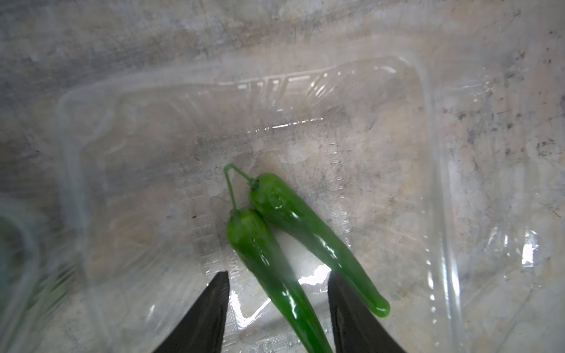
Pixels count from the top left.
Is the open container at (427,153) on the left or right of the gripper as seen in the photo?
right
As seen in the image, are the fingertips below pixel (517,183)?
yes
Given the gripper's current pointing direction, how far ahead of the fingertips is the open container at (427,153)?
about 7.1 centimeters
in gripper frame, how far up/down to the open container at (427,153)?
up by 3.5 centimeters
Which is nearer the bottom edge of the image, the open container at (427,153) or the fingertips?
the fingertips
